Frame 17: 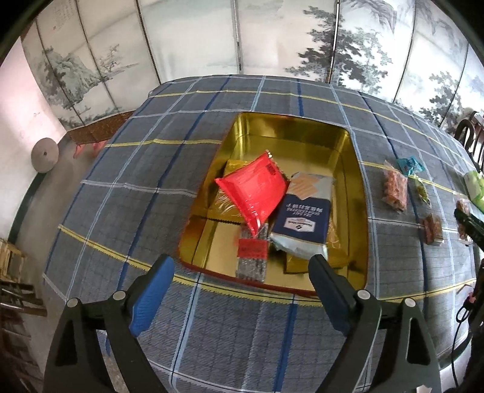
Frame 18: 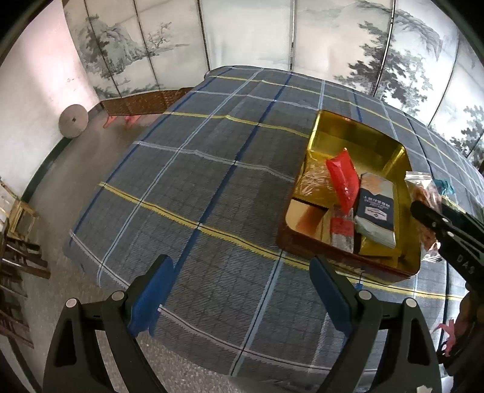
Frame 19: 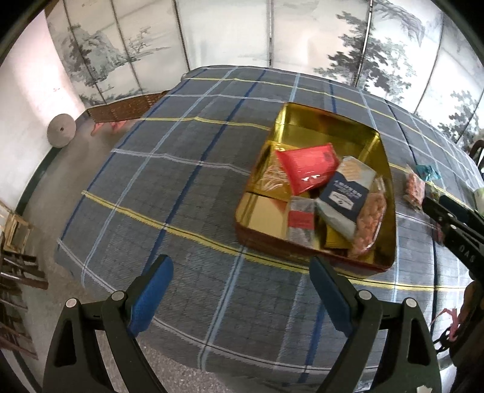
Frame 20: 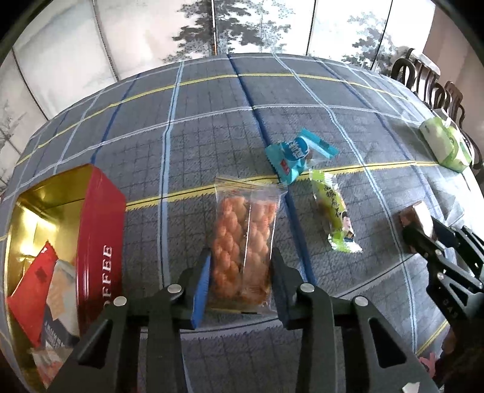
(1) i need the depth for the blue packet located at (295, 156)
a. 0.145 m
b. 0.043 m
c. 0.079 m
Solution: a
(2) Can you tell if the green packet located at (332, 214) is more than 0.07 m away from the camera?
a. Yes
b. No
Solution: a
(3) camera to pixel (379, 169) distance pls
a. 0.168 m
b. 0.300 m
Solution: a
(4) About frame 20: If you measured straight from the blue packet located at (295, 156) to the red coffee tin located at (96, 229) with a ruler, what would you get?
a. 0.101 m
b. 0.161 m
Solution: b
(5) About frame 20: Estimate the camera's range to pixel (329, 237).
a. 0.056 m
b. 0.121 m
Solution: b
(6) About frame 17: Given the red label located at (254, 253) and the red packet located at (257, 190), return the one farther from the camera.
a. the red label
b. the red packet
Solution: b
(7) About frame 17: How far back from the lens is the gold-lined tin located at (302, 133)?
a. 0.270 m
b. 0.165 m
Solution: a
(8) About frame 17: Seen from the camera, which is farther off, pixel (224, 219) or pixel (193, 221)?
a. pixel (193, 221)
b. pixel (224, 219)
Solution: b
